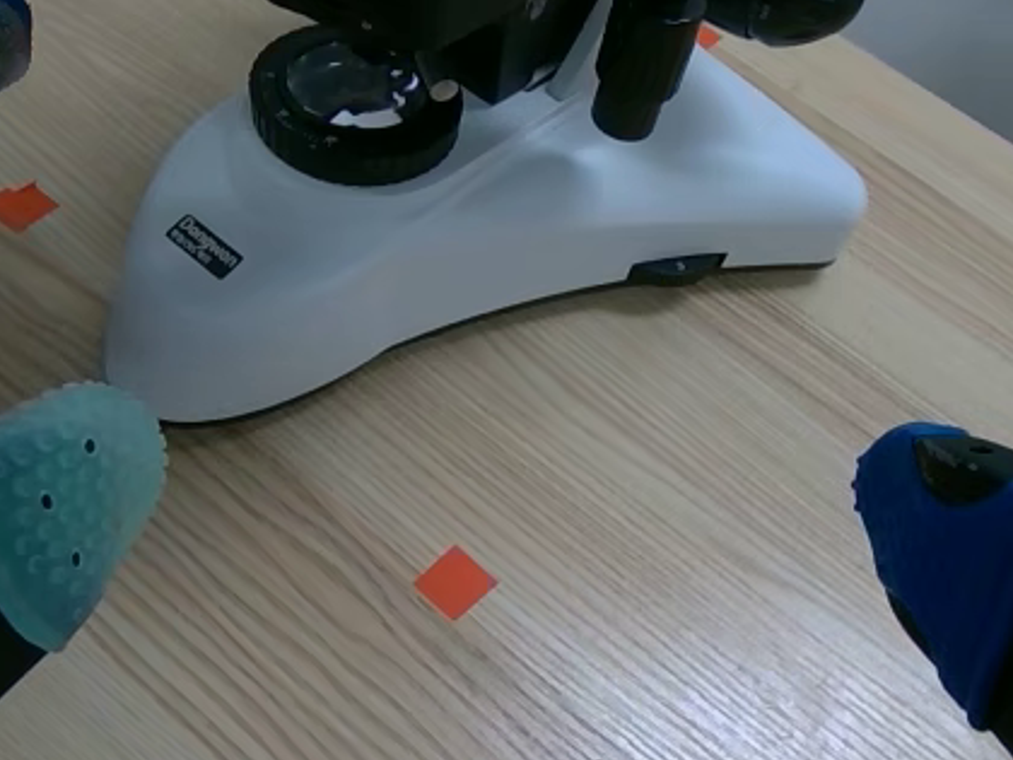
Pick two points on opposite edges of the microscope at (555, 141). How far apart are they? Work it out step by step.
Real size: about 24.1 cm
Opposite edges: (179, 141), (818, 141)
Size in the image = 818 - 179 = 639 px
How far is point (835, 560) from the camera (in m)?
0.339
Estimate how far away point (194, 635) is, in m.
0.277
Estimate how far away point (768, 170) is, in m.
0.362
